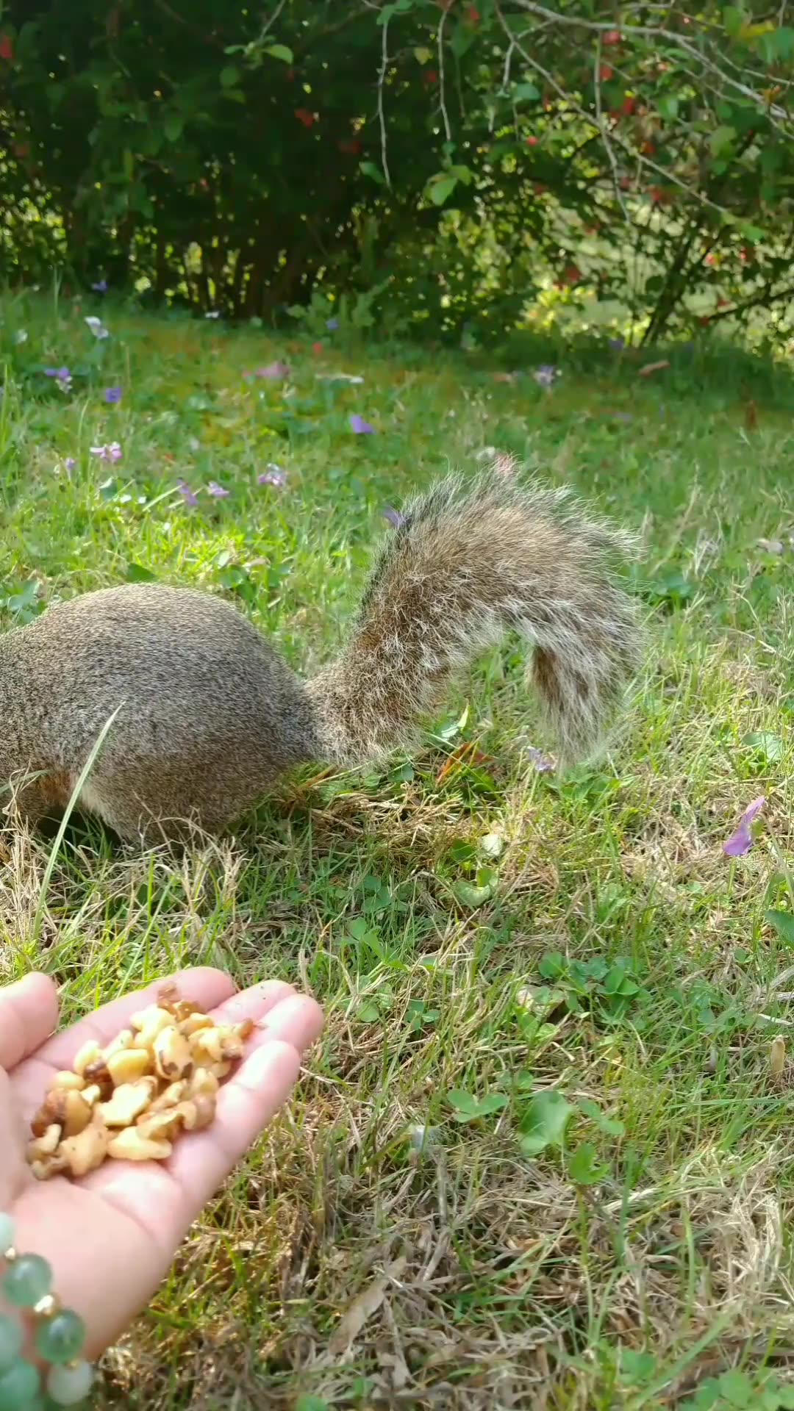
Quick one: depth of the bare twig located at (x=380, y=98) in m?
approximately 2.16m
